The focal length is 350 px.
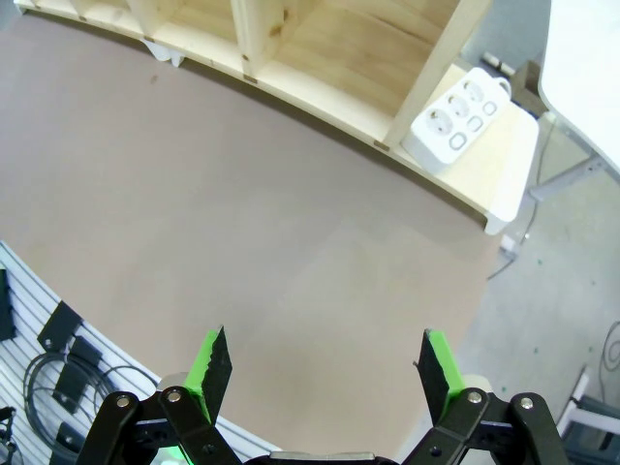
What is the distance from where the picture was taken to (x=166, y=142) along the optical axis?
0.47m

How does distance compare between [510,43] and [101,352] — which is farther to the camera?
[510,43]

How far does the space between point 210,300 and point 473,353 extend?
131.0cm

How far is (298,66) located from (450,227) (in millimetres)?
302

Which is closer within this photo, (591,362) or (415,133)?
(415,133)

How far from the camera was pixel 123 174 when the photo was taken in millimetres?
454

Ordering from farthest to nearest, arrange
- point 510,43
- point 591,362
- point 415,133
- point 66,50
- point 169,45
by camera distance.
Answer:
point 510,43 → point 591,362 → point 66,50 → point 169,45 → point 415,133

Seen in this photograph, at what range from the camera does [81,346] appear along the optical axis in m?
0.53

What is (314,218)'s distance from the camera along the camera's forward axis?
459 millimetres

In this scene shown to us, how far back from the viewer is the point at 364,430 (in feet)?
1.36

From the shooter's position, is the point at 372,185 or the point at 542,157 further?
the point at 542,157

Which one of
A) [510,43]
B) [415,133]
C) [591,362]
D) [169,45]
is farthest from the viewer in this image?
[510,43]

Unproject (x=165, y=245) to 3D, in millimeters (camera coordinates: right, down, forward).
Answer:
(-194, 6, 440)

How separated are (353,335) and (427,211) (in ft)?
0.65

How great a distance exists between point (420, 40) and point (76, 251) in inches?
22.90

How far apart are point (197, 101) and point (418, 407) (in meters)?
0.54

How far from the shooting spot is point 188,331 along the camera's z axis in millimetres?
423

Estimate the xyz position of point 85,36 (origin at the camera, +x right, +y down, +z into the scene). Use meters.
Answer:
(-0.437, -0.397, 0.496)

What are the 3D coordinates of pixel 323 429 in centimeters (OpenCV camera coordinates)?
(1.6, 24.6, 41.2)

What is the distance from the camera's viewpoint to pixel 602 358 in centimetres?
139.6

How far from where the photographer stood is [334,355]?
0.43 meters

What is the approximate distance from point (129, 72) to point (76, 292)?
36.2 centimetres

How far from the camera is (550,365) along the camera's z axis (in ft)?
4.49
